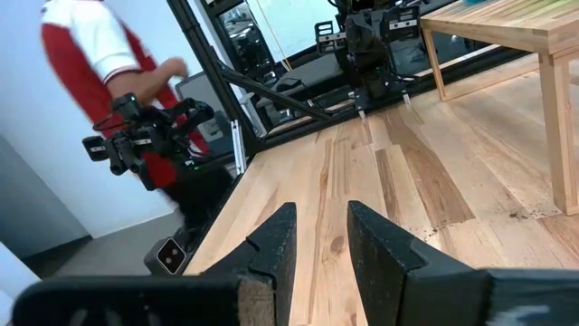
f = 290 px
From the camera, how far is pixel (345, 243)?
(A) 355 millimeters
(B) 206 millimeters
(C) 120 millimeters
A

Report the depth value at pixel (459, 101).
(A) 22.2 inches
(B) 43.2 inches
A

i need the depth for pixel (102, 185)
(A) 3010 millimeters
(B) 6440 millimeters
A

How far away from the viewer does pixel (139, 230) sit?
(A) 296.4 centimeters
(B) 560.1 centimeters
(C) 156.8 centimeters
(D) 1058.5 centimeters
A

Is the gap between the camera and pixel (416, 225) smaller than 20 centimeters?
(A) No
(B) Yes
A

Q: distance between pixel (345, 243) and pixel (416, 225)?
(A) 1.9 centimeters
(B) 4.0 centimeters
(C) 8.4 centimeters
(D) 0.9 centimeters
C

